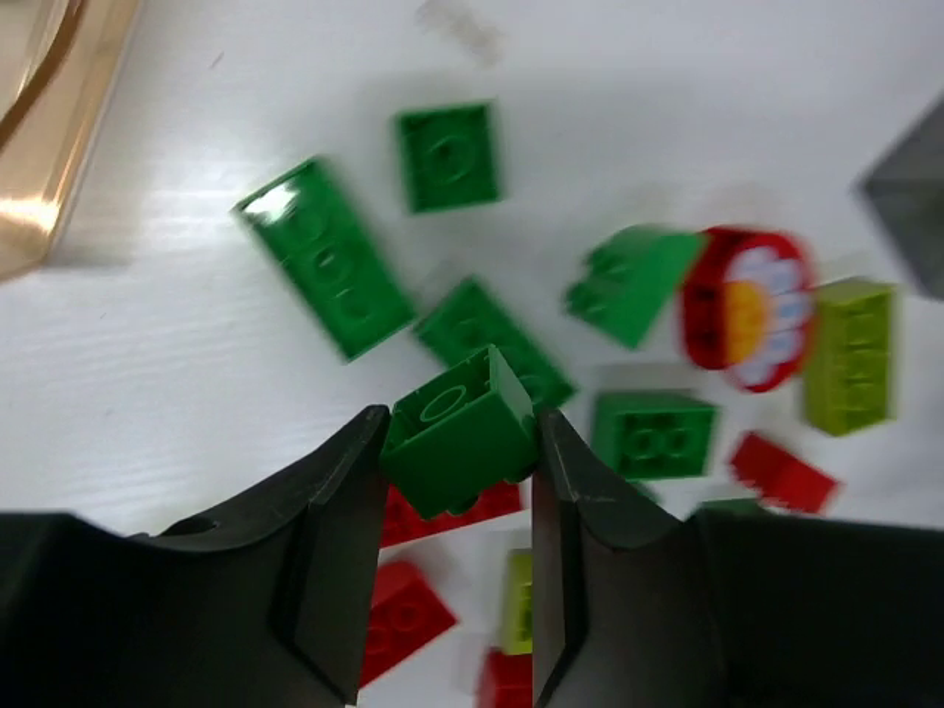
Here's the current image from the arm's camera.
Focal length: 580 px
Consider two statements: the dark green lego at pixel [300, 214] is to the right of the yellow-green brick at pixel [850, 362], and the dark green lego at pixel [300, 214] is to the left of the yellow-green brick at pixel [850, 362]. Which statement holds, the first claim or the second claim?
The second claim
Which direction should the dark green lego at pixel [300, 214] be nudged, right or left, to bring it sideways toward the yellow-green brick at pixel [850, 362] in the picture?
Right
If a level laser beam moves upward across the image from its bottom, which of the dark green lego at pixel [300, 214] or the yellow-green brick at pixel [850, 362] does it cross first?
The yellow-green brick
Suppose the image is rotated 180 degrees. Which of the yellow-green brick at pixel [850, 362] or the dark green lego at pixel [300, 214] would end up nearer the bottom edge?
The dark green lego
